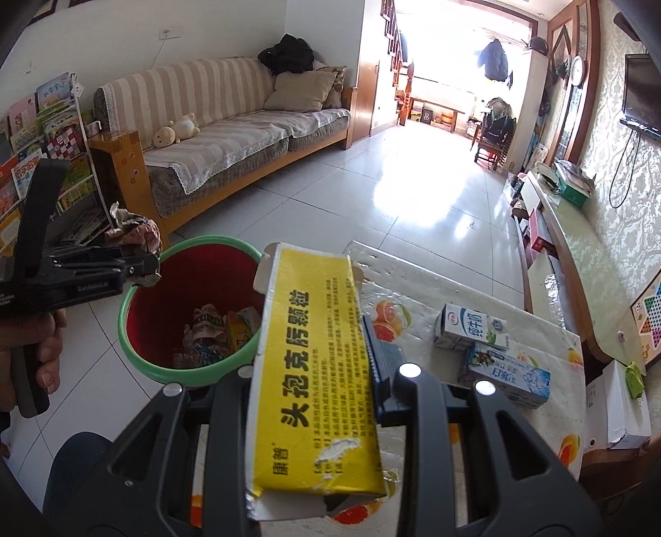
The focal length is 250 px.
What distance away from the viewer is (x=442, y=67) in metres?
3.01

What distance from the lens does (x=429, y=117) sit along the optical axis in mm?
3824

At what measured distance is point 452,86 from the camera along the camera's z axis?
321.3 centimetres

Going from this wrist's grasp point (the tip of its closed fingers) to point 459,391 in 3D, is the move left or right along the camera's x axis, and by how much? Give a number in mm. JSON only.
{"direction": "right", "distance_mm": 45}

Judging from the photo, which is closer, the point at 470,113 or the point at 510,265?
the point at 510,265

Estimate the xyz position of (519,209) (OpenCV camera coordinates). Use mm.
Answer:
(1296, -338, 1345)

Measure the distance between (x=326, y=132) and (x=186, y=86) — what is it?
3.354 feet

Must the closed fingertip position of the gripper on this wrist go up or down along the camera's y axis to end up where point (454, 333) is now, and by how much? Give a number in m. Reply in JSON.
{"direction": "down", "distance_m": 0.058}

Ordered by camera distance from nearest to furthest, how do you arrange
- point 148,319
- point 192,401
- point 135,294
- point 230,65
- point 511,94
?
point 192,401, point 135,294, point 148,319, point 230,65, point 511,94

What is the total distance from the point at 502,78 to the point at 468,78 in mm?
693

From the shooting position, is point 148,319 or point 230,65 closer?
point 148,319

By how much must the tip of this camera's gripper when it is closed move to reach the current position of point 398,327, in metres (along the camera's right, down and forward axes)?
(0.094, 0.057, 0.201)

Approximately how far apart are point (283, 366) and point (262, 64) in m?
2.16

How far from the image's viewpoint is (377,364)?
0.09 meters

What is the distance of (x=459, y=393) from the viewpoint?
7.2 cm

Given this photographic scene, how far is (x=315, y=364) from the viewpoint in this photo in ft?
0.27

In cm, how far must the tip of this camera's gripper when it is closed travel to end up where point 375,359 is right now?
4.5

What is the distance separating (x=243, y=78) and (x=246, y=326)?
1.77 metres

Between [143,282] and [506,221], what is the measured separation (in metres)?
2.01

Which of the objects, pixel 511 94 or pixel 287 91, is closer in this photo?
pixel 287 91

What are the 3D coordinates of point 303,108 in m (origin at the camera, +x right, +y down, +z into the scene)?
(-0.183, -1.102, 1.623)

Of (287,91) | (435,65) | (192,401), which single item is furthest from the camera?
(435,65)

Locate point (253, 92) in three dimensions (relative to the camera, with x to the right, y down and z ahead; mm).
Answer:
(-561, -1240, 1537)

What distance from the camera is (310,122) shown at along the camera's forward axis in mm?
1474

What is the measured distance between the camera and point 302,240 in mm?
1145

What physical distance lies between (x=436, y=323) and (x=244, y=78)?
1.91 meters

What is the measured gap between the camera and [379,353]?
9.0cm
